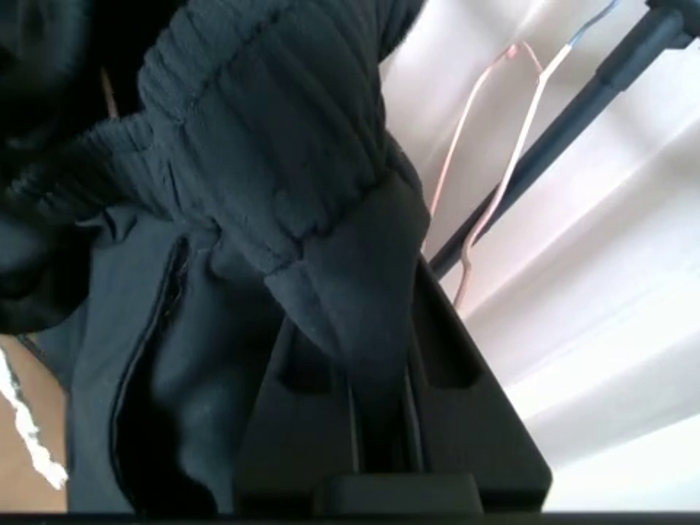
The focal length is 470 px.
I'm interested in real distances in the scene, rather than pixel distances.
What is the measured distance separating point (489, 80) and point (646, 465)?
63.2 cm

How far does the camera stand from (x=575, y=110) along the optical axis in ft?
1.165

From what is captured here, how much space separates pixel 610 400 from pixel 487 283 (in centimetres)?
25.0

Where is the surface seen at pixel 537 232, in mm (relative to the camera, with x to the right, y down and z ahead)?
(256, -41, 664)

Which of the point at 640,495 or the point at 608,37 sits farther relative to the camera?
the point at 640,495

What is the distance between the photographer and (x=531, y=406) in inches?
32.15

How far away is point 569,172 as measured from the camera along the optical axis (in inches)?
23.66

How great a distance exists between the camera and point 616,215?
594mm

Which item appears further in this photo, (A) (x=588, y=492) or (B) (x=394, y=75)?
(A) (x=588, y=492)

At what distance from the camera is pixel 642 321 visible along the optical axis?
638 millimetres

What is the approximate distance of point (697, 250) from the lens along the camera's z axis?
22.01 inches

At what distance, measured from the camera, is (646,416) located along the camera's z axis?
70.4 cm

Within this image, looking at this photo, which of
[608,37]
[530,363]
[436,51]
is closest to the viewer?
[608,37]

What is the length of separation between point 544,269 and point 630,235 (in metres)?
0.121

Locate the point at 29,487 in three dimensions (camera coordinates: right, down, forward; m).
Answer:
(-0.688, 0.484, 0.957)

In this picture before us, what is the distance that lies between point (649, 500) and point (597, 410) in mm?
183

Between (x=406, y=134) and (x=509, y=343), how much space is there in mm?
372

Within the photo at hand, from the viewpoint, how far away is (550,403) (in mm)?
796

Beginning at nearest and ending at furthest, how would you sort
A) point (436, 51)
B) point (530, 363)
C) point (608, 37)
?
1. point (608, 37)
2. point (436, 51)
3. point (530, 363)

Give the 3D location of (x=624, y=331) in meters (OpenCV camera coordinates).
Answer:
(0.372, 0.094, 0.659)

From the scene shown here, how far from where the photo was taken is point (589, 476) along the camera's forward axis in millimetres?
822

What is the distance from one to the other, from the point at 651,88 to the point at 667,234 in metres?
0.171
